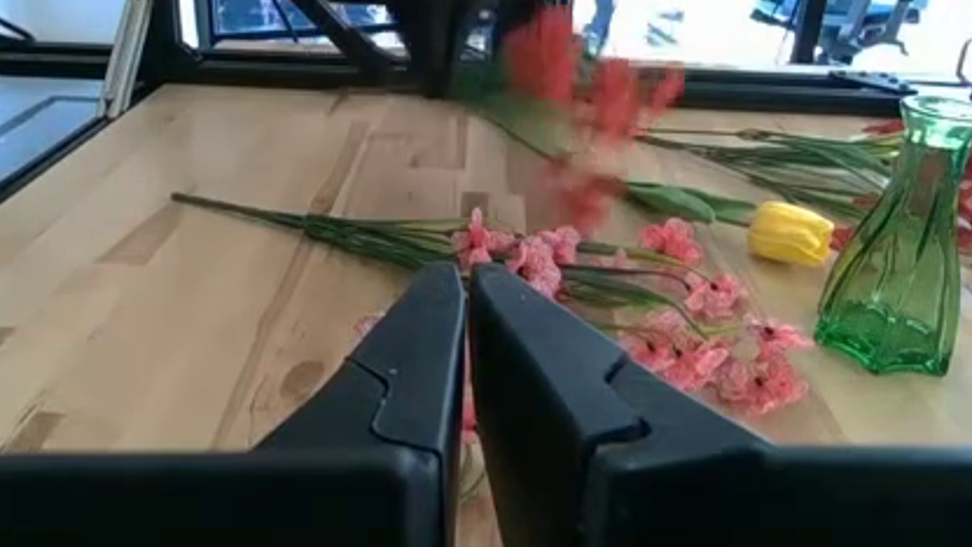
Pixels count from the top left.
fingertips to the yellow flower at (788, 230) along approach axis - 31.8cm.
L/R of the yellow flower at (788, 230) w.r.t. gripper - Right.
